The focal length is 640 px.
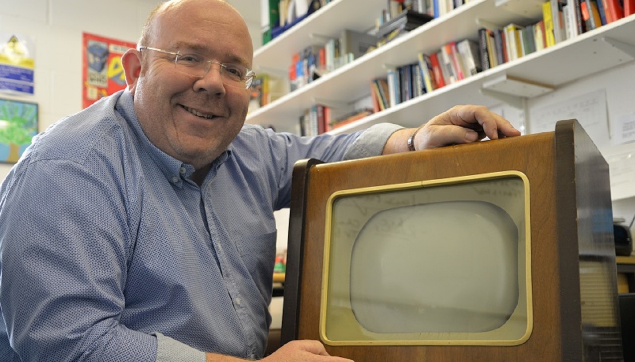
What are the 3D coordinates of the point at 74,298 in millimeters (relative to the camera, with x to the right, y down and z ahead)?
(-336, 163, 888)

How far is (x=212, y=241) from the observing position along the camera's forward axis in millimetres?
1110

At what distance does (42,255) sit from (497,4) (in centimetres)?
206

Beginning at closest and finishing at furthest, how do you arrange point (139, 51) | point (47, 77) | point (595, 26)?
1. point (139, 51)
2. point (595, 26)
3. point (47, 77)

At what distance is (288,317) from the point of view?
0.97 meters

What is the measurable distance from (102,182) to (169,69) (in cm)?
28

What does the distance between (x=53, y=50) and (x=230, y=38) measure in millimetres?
3516

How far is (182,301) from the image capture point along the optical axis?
3.29ft

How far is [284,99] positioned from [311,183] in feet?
9.02

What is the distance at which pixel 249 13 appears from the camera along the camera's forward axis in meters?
4.88

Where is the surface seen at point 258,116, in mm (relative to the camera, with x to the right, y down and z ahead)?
(-370, -406, 4012)

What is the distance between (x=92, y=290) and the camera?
2.94ft

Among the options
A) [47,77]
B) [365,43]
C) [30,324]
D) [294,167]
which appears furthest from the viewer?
[47,77]

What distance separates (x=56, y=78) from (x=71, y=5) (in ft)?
1.77

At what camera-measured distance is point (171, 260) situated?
101 cm

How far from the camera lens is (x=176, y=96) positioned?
1167 millimetres

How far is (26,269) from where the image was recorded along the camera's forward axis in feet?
2.94

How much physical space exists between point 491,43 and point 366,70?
2.47 ft

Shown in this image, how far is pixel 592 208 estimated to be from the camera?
88 centimetres

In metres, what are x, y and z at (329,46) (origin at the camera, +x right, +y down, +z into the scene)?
(0.07, -0.75, 3.59)

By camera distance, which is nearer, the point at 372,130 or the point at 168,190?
the point at 168,190

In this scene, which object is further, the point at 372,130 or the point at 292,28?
the point at 292,28
